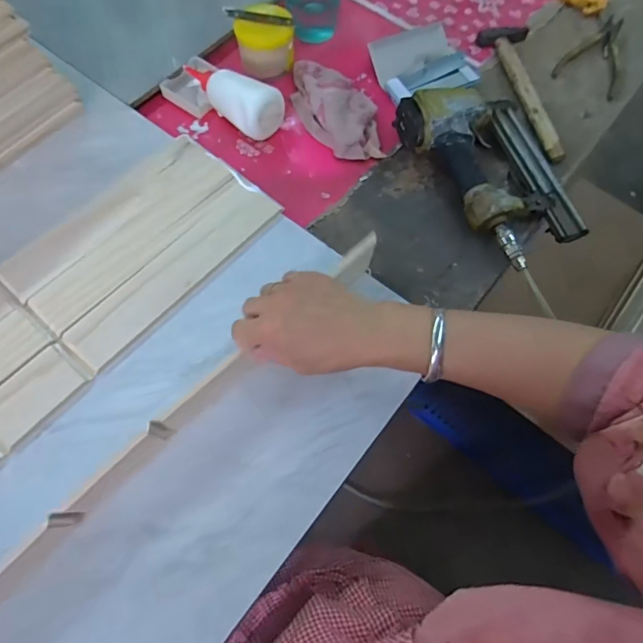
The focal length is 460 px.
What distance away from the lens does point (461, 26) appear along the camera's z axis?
0.72 m

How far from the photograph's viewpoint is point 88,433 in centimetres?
44.4

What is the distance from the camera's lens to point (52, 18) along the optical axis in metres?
0.67

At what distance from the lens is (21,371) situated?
1.518 feet

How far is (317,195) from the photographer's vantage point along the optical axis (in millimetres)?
581

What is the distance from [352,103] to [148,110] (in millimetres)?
279

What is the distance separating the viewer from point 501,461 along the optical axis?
1.03 m

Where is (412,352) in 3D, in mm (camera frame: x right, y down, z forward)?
(68, 23, 347)

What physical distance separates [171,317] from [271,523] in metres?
0.23

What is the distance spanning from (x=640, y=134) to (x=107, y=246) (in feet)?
5.07

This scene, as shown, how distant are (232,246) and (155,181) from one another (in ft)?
0.42

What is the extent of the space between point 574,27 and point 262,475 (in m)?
0.79

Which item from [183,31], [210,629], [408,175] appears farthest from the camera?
[183,31]

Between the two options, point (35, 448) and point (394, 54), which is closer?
point (35, 448)

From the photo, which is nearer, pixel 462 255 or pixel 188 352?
pixel 188 352

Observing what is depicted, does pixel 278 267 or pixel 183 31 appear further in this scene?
pixel 183 31

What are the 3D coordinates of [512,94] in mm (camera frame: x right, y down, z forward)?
(273, -323, 655)

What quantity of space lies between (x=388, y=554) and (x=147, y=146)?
0.88 meters

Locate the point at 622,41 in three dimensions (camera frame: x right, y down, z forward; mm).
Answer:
(457, -425, 697)

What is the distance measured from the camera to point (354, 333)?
368 millimetres

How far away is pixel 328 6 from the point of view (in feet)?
2.17

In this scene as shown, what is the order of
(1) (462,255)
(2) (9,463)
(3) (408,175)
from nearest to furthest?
1. (2) (9,463)
2. (1) (462,255)
3. (3) (408,175)

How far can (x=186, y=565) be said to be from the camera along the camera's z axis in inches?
15.90
